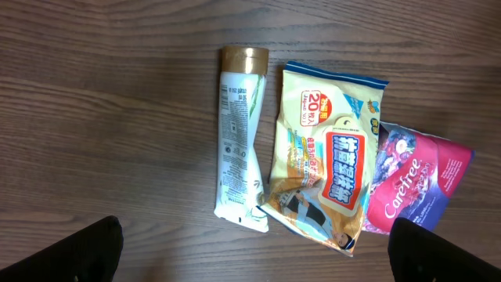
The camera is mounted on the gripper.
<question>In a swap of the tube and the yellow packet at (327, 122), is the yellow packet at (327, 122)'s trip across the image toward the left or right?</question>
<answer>left</answer>
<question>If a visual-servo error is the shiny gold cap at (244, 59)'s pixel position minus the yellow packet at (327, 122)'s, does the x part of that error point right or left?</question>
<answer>left</answer>
